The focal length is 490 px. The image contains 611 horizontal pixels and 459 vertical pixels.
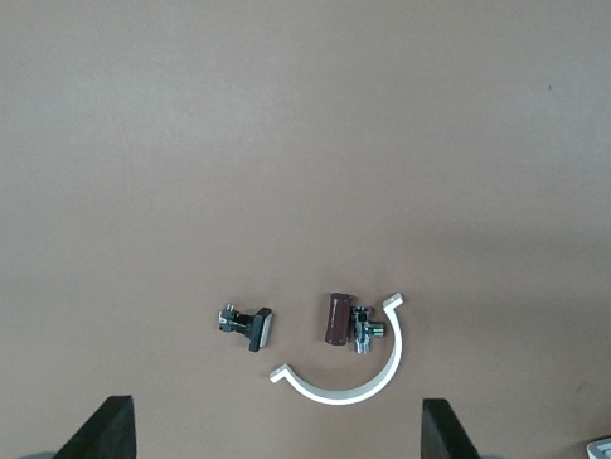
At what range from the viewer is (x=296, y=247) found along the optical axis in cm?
62.1

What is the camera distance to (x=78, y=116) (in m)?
0.611

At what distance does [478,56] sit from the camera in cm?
57.6

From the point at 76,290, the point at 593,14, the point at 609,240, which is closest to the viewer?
the point at 593,14

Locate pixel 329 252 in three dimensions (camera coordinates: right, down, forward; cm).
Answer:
(3.0, 3.0, 62.0)

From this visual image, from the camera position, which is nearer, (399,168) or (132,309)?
(399,168)

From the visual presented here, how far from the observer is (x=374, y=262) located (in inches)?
24.36

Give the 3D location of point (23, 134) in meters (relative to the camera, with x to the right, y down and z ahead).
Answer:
(-0.356, -0.120, 0.618)

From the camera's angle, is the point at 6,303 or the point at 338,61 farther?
the point at 6,303

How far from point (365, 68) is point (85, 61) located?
1.124ft

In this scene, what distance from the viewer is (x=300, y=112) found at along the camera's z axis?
0.597 m

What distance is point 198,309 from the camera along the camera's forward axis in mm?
640

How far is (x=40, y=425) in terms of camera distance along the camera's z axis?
67.5 cm

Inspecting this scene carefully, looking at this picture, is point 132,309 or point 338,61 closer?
point 338,61

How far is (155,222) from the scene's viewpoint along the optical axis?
24.64 inches

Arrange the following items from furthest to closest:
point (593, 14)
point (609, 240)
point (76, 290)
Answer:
1. point (76, 290)
2. point (609, 240)
3. point (593, 14)

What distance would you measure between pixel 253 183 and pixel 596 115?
1.378 ft

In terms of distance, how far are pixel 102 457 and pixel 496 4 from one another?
61.0 cm

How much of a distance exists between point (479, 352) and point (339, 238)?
0.774 feet

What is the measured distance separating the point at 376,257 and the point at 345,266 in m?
0.040

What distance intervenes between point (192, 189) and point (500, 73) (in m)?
0.399

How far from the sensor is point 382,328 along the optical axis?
61.8 centimetres

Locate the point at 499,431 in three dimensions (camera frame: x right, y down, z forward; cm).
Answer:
(26.0, 27.1, 64.3)
